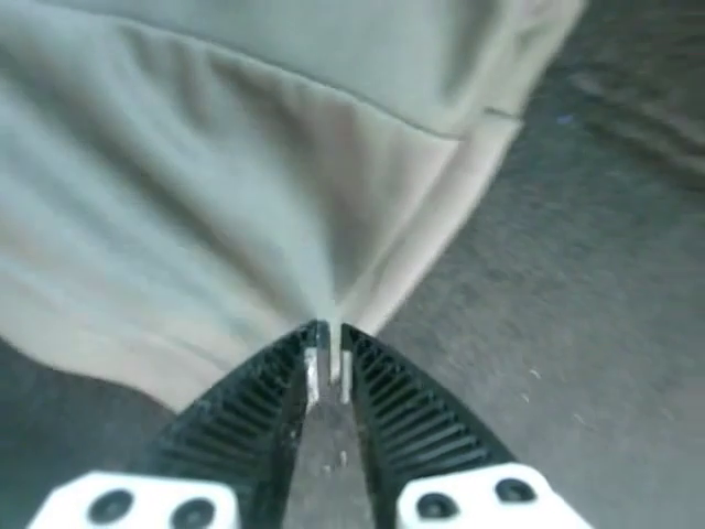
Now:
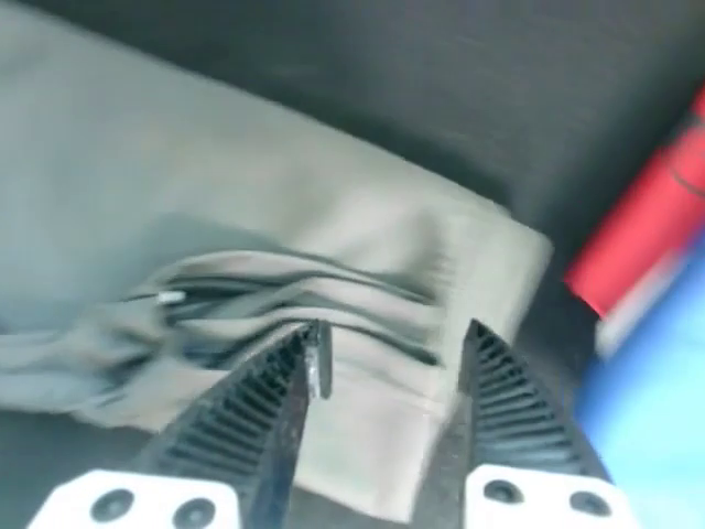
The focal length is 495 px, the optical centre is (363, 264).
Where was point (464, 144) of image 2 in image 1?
out of view
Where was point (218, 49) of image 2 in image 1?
out of view
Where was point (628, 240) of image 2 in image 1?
out of view
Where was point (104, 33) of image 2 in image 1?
out of view
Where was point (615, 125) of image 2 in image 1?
out of view
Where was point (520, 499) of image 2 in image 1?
on the gripper
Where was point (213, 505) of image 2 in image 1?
on the gripper
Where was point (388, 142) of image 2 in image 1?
out of view
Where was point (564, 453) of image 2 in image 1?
on the gripper
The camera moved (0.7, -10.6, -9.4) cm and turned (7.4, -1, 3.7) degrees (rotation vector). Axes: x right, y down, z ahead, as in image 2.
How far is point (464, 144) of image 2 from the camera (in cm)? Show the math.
Same point in image 1: out of view, so can't triangulate
Estimated depth ≈ 19.1 cm
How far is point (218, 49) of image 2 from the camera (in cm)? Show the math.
Same point in image 1: out of view, so can't triangulate
Estimated depth ≈ 18.0 cm
